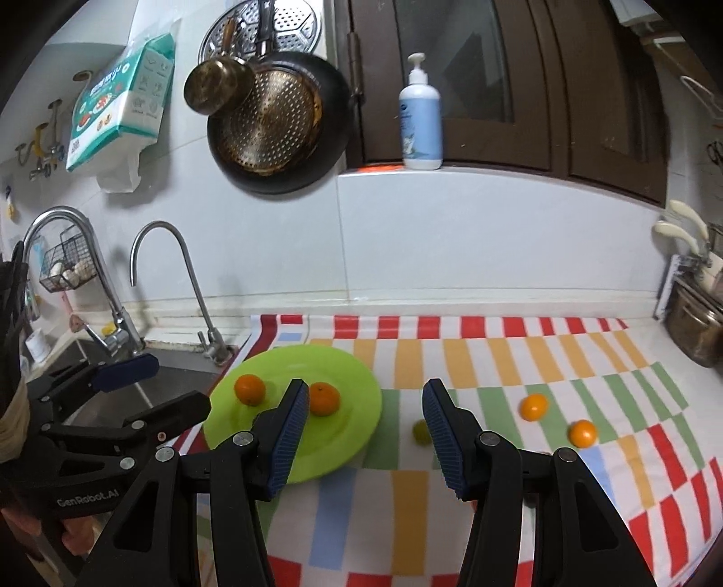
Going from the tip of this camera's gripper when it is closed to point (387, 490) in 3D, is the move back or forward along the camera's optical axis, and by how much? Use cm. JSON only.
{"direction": "forward", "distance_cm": 9.3}

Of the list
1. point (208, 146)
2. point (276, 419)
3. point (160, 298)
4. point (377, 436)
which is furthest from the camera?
point (160, 298)

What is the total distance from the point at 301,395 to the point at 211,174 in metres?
0.430

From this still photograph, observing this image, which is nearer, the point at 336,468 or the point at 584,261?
the point at 336,468

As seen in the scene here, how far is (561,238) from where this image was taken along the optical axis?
1.213ft

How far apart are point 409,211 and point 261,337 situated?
0.320 meters

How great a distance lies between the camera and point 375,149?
39.8 centimetres

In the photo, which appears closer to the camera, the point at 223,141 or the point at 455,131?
the point at 223,141

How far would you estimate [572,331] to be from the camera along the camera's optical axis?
39.5cm

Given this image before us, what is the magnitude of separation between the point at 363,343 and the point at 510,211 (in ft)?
1.011

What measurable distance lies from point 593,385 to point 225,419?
49.5 cm

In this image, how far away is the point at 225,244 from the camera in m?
0.431

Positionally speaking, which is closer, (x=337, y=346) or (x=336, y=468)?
(x=336, y=468)

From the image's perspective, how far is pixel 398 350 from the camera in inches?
16.16

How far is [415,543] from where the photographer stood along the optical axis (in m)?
0.172

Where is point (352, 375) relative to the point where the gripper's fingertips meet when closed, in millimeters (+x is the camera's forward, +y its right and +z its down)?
(218, -18, 45)

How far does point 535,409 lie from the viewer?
257 millimetres

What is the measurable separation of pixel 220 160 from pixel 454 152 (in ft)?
1.200

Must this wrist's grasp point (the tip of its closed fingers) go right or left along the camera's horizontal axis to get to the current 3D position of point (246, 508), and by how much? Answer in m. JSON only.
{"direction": "left", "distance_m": 0.029}

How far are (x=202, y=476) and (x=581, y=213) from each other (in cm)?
53.8

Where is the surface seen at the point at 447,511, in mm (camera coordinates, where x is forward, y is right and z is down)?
(195, 73, 181)

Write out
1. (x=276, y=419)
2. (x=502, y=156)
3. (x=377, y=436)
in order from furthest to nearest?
(x=502, y=156) > (x=377, y=436) > (x=276, y=419)

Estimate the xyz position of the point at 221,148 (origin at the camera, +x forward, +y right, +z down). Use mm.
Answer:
(310, -206, -232)

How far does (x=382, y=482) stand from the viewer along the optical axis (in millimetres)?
230

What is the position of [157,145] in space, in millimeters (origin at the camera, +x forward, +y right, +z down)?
(332, -382, -303)

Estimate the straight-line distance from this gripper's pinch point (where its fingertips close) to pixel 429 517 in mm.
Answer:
169

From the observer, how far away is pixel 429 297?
44.8cm
